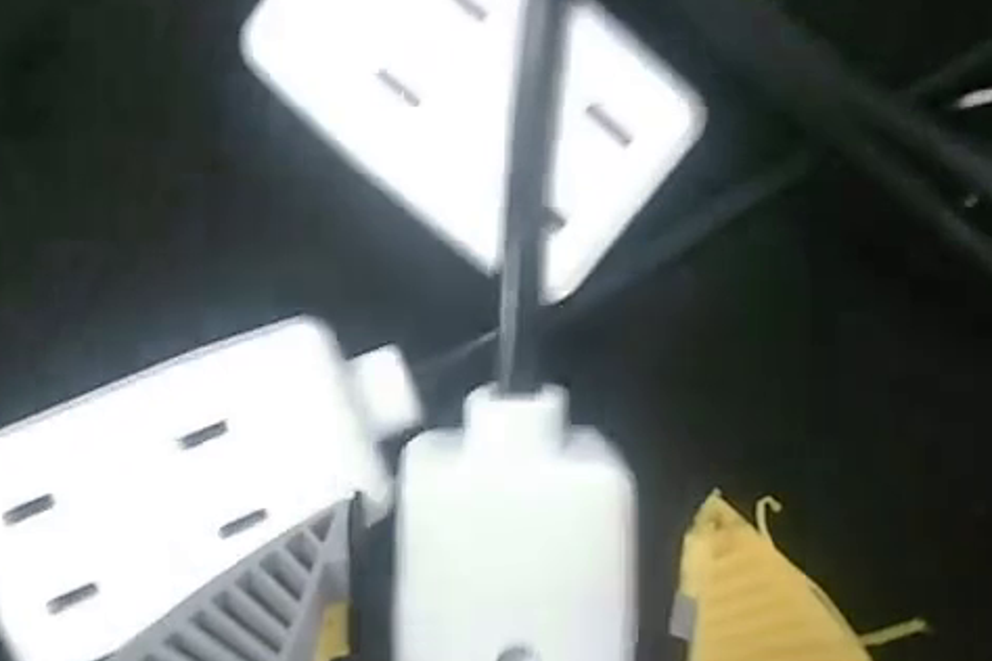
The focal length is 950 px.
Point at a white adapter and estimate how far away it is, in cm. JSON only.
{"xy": [515, 628], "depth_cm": 10.8}
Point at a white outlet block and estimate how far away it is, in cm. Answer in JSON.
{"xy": [384, 26], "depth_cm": 10.2}
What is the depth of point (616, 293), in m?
0.12
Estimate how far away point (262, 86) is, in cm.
11.9
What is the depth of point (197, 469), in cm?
10.7
